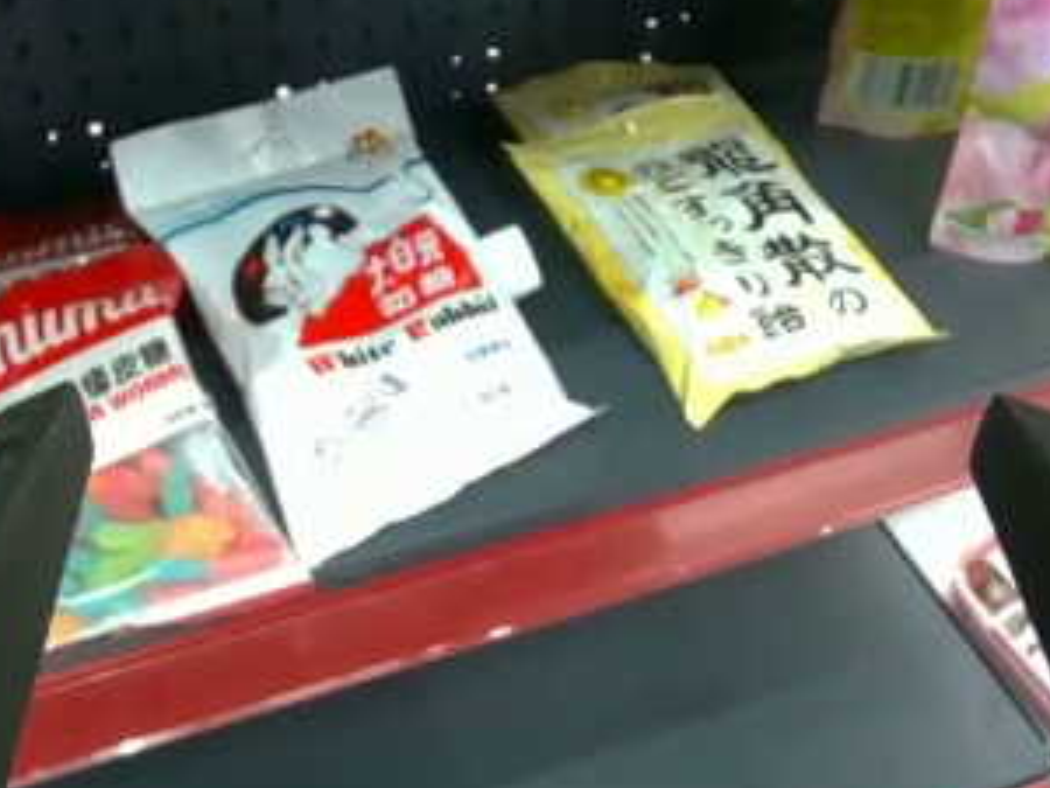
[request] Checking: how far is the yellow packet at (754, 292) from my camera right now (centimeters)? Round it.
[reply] 51 centimeters
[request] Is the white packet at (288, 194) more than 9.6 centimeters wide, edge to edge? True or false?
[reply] true
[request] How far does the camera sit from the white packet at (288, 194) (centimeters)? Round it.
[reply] 51 centimeters
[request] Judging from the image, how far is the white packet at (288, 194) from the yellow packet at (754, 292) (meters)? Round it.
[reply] 0.21 meters
